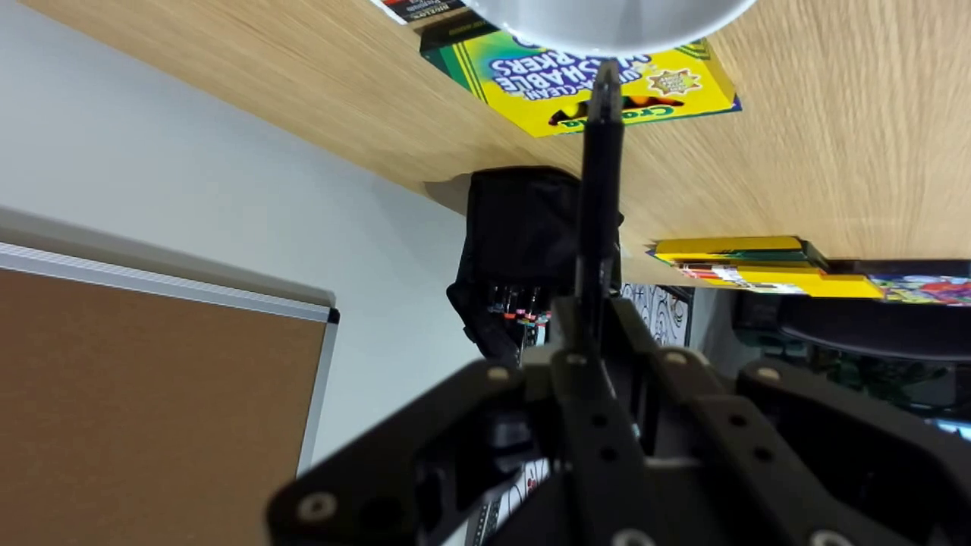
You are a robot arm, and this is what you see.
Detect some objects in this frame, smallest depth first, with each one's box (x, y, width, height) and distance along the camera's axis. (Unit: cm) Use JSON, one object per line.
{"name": "yellow crayola marker box", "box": [420, 13, 321, 124], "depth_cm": 38.1}
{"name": "brown cork board", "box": [0, 270, 325, 276], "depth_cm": 50.1}
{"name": "yellow crayon box", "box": [647, 236, 236, 63], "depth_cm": 72.6}
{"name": "black chair", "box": [777, 297, 194, 65], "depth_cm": 111.2}

